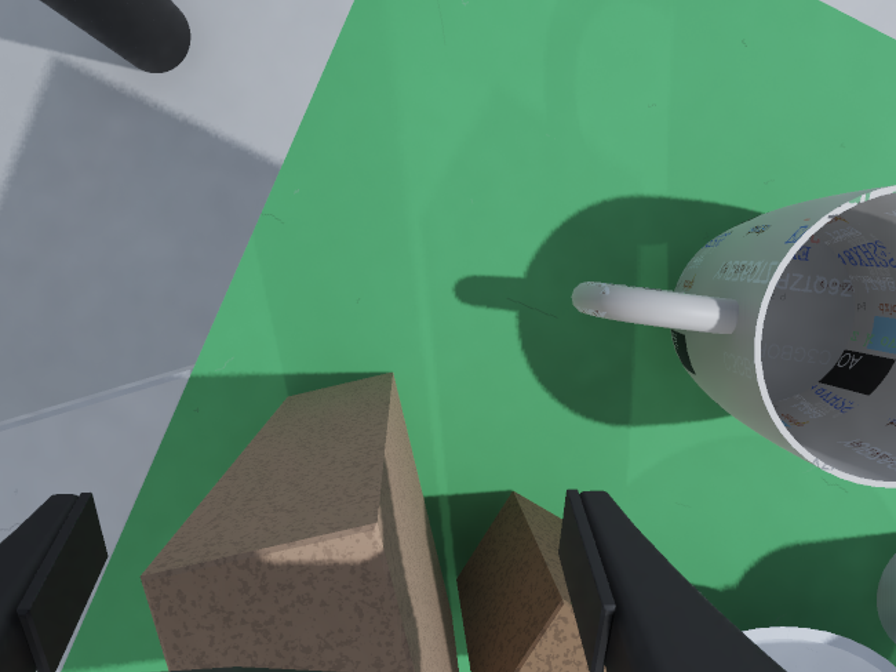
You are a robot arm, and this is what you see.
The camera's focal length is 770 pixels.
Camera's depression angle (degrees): 83°
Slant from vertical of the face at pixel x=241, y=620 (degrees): 90°
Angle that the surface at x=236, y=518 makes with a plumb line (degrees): 0°
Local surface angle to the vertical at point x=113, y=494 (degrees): 90°
